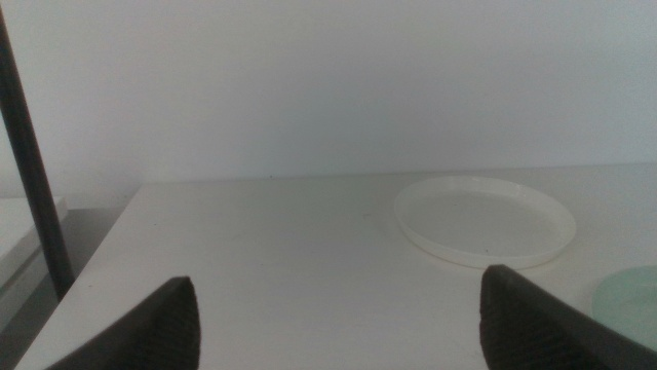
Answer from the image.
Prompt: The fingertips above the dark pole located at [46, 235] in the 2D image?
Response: No.

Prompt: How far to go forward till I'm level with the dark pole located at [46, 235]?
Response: 11 inches from the fingertips.

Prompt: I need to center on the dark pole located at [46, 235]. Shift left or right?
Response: Hmm, left.

